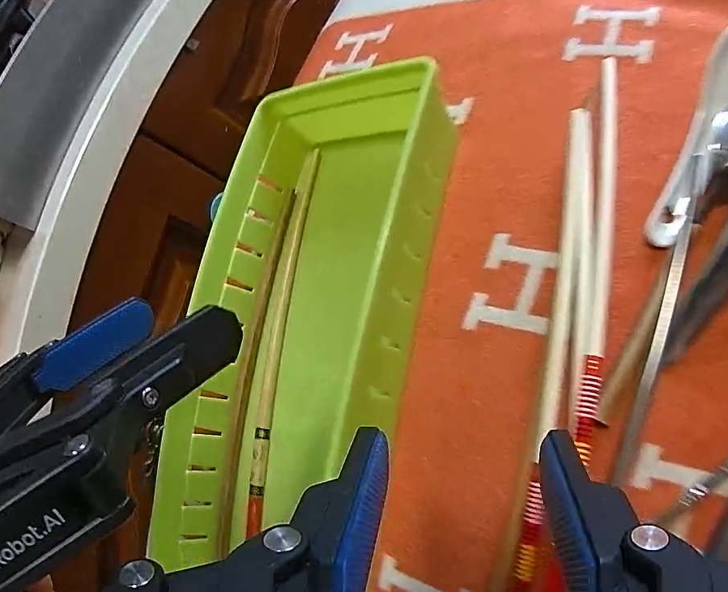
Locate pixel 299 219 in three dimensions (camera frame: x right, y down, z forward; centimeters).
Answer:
(-3.8, -4.3, 28.4)

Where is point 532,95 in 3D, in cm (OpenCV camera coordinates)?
(8.1, -10.3, 22.8)

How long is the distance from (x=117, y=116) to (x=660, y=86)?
14.53 inches

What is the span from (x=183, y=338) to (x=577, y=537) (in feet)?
0.373

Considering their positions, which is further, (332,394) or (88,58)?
(88,58)

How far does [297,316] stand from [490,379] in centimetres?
11.5

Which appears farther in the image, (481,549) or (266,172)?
(266,172)

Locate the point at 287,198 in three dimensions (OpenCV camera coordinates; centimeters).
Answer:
(-4.7, -5.9, 29.5)

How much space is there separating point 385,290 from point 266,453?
117 millimetres

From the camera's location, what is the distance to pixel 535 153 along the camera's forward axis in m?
0.216

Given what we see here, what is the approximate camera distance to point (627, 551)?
0.214 feet

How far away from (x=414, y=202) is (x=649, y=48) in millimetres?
145

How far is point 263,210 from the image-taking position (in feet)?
0.929

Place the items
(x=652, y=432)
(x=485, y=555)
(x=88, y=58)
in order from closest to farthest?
(x=652, y=432)
(x=485, y=555)
(x=88, y=58)

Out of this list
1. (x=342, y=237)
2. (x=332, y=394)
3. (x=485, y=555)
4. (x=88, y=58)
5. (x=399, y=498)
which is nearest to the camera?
(x=485, y=555)

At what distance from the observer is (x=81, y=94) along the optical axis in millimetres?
360

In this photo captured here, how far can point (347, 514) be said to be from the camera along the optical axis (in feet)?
0.285

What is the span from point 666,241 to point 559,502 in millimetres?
128

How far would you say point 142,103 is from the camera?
0.357 m

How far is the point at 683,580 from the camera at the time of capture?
5.4cm

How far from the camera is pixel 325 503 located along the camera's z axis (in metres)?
0.091

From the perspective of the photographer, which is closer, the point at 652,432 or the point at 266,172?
the point at 652,432

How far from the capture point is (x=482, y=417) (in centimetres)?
19.5
